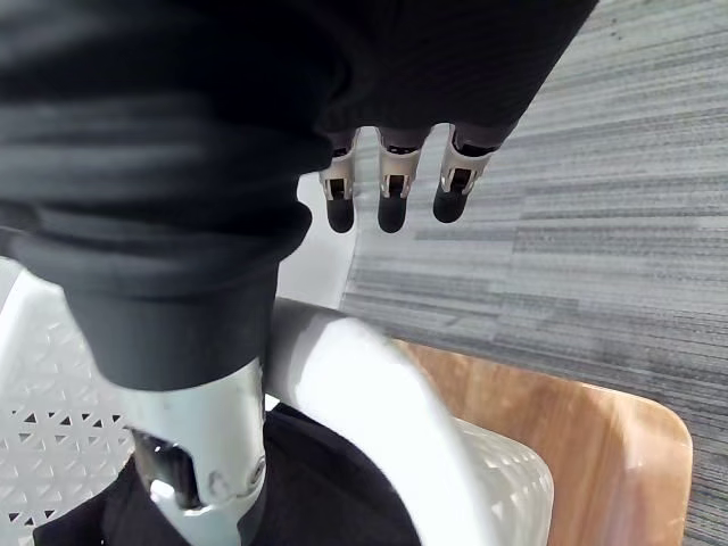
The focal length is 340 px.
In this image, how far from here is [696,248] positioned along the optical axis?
500 mm

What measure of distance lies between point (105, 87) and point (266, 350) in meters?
0.049

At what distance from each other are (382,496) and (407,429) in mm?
96

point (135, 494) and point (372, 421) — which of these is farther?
point (135, 494)

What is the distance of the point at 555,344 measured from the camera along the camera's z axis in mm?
572

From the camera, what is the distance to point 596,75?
662 mm

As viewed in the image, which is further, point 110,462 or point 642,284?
point 642,284

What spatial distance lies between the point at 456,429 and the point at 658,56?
864 mm

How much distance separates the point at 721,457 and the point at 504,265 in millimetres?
394

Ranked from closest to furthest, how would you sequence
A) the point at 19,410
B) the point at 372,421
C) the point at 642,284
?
1. the point at 372,421
2. the point at 19,410
3. the point at 642,284

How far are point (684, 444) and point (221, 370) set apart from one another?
0.142 m

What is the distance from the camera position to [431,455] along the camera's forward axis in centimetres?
6.6

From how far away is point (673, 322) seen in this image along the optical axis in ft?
1.613

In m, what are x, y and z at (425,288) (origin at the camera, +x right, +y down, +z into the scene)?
(0.156, 0.008, 0.751)

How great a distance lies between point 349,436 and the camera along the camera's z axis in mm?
70

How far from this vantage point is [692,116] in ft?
1.805

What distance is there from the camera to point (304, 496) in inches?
5.62

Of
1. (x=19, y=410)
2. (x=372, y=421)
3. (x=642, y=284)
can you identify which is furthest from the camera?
(x=642, y=284)

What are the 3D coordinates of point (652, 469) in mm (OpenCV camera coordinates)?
(99, 61, 113)

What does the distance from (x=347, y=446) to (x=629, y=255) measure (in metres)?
0.601

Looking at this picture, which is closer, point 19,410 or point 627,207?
point 19,410

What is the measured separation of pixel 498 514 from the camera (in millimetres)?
78

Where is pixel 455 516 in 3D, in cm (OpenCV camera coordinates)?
(2.0, 4.6, 6.8)
